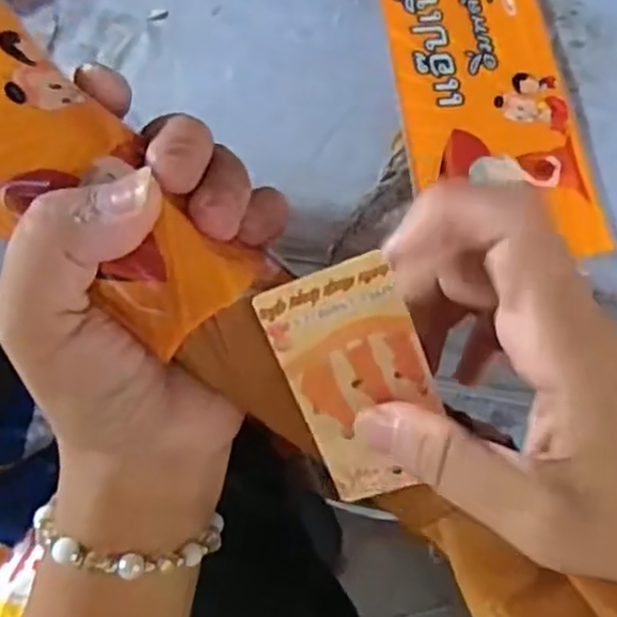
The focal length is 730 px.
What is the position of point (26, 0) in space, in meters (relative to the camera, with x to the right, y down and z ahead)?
(-0.145, -0.162, 0.388)

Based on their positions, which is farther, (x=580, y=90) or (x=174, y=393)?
(x=580, y=90)

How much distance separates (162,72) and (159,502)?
21.8 centimetres

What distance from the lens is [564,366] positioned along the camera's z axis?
178mm

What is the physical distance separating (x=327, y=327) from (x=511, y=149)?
15.5 cm

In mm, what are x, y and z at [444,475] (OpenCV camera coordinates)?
(36, 43, 191)

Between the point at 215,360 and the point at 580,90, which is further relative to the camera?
the point at 580,90

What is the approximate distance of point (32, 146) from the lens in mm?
200

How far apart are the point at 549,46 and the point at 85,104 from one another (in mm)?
232

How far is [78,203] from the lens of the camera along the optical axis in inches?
7.43

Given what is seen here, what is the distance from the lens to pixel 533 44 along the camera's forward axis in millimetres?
341

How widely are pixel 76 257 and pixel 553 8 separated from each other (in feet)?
0.912

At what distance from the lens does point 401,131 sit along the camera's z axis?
32.4 centimetres

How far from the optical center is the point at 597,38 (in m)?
0.341

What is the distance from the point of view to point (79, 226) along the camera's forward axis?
18.8cm

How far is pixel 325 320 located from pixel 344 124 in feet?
0.508

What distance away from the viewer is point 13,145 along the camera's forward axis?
19.9 centimetres

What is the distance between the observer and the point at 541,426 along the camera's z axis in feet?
0.616

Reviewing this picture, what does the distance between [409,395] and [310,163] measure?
14.8cm

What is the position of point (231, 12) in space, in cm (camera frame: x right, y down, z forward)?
(-3.8, -15.4, 37.4)
